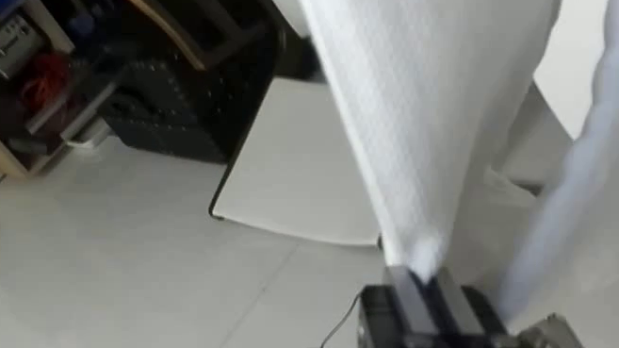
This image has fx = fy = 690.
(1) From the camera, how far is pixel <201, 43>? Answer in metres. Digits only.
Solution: 1.35
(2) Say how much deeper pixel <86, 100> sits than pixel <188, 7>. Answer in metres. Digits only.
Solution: 0.25
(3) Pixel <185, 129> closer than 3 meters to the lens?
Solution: yes
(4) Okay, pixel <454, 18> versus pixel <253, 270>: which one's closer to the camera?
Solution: pixel <454, 18>
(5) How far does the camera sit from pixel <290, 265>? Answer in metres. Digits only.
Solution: 1.18
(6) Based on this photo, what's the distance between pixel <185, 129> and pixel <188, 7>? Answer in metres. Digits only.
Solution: 0.26
